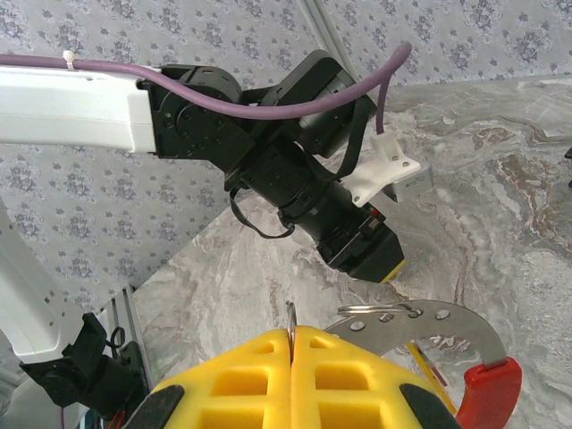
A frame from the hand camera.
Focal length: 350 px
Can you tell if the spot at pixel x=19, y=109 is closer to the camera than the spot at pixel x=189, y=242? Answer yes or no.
yes

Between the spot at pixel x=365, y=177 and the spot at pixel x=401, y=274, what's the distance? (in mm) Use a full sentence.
Taking depth into account, the spot at pixel x=365, y=177 and the spot at pixel x=401, y=274 are 137 mm apart.

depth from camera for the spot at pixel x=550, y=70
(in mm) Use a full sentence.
The distance between the camera and the spot at pixel x=550, y=70 comes out to 529 mm.

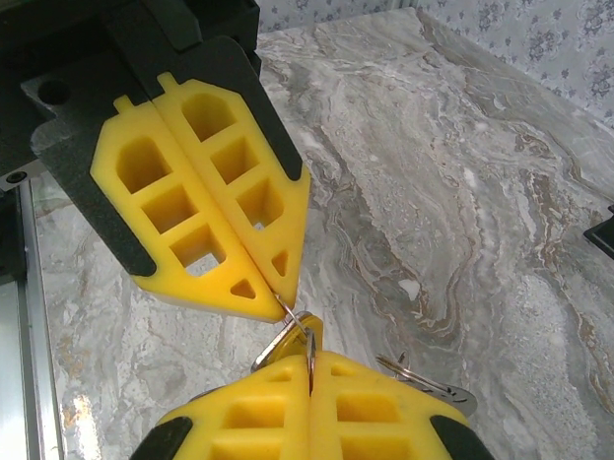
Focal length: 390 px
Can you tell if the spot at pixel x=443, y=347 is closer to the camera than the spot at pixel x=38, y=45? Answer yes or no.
no

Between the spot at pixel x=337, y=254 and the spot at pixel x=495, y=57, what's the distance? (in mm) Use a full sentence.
Taking depth into account, the spot at pixel x=337, y=254 and the spot at pixel x=495, y=57 are 510 mm apart.

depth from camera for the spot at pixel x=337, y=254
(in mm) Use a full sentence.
The distance between the camera and the spot at pixel x=337, y=254 comes out to 370 mm.

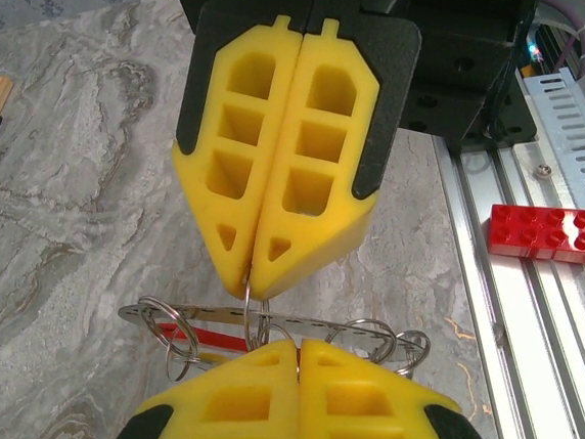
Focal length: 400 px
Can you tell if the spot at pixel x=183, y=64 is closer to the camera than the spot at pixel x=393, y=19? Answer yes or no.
no

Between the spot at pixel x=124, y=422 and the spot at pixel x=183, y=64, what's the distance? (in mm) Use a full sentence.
Taking depth into account, the spot at pixel x=124, y=422 and the spot at pixel x=183, y=64 are 377 mm apart.

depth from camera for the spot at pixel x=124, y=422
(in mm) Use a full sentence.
The distance between the camera and the spot at pixel x=124, y=422 comes out to 290 mm.

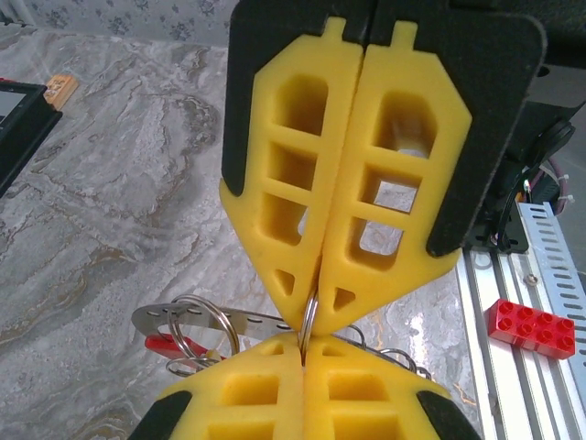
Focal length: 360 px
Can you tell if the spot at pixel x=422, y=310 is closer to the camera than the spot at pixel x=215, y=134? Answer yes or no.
yes

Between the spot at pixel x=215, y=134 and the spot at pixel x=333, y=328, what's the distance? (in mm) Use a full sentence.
Taking depth into account, the spot at pixel x=215, y=134 and the spot at pixel x=333, y=328 are 423 mm apart.

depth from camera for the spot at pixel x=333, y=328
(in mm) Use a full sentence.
The distance between the camera and the spot at pixel x=333, y=328 comes out to 80 mm.

